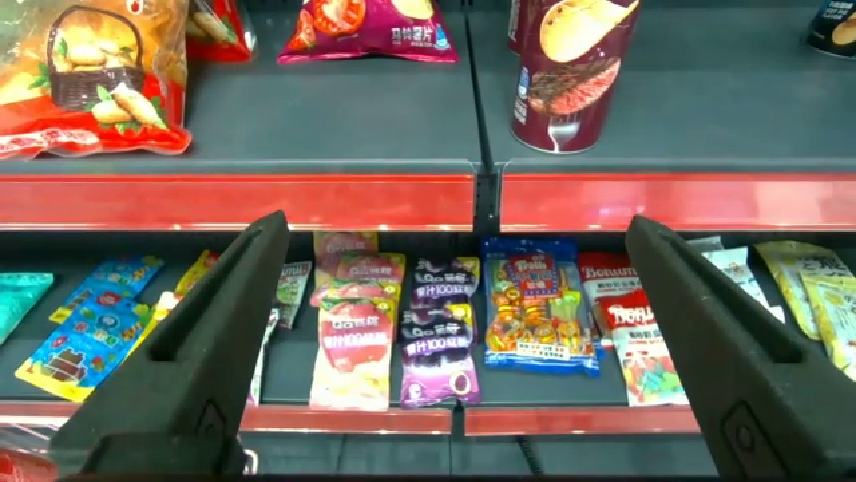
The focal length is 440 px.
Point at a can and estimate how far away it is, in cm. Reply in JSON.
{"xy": [578, 31], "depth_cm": 24.8}
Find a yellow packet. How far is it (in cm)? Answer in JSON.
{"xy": [795, 259], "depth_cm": 75.6}
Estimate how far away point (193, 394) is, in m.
0.071
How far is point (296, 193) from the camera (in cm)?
29.7
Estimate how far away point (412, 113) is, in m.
0.343
